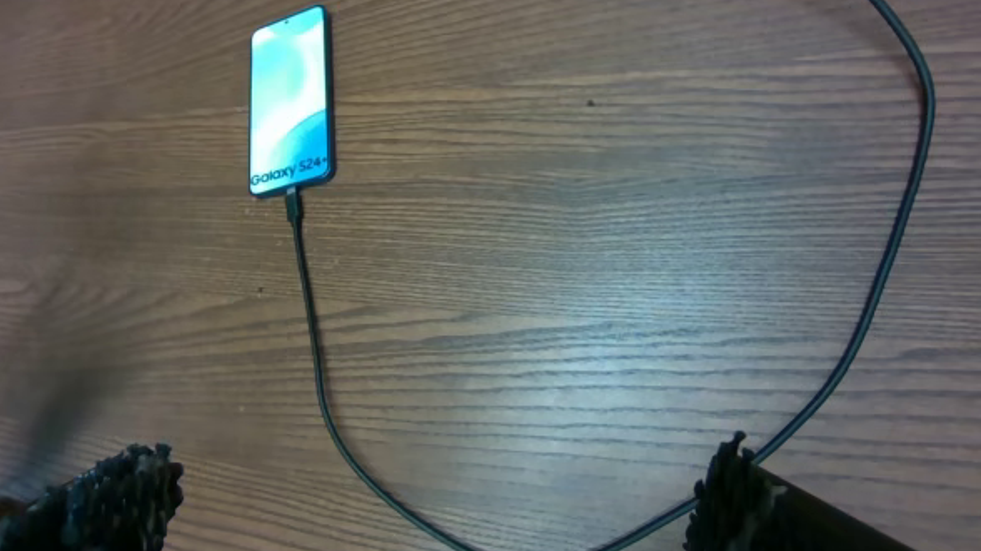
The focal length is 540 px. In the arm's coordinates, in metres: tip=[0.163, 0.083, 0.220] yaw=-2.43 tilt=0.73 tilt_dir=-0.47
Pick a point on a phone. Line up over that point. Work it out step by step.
Phone: pixel (292, 156)
Going straight down, the gripper lands at: (575, 430)
Gap right in the image ≈ -0.203 m
Gap up in the image ≈ 0.201 m
Image right, in the arm's axes = (cos(yaw), sin(yaw)) = (cos(-2.43), sin(-2.43)) = (-0.757, -0.653)
Image up, in the arm's axes = (-sin(yaw), cos(yaw)) = (0.653, -0.757)
Move = gap right × image right + gap up × image up = -0.203 × (-0.757, -0.653) + 0.201 × (0.653, -0.757) = (0.285, -0.020) m
New position = tip + move = (0.163, 0.083) + (0.285, -0.020) = (0.448, 0.063) m
Distance to move = √(0.285² + (-0.020)²) = 0.286 m
Lined up to begin with (within 0.02 m)? 0.286 ≥ 0.02, so no
